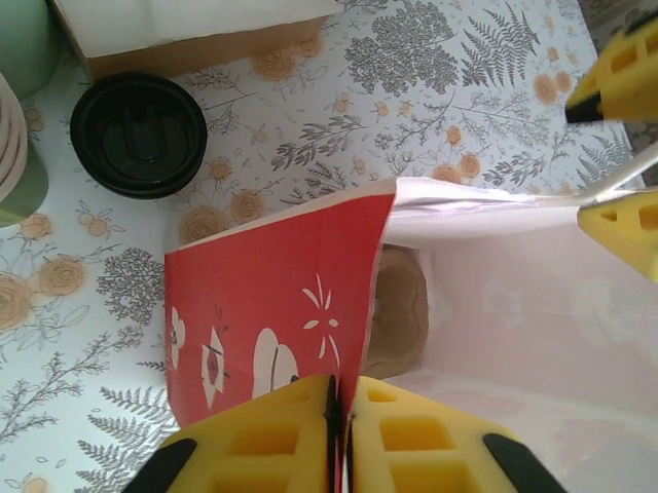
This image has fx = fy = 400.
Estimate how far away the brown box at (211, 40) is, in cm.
32.7
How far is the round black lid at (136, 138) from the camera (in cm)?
29.4
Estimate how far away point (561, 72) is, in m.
0.535
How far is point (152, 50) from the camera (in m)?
0.282
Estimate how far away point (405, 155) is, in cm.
42.0
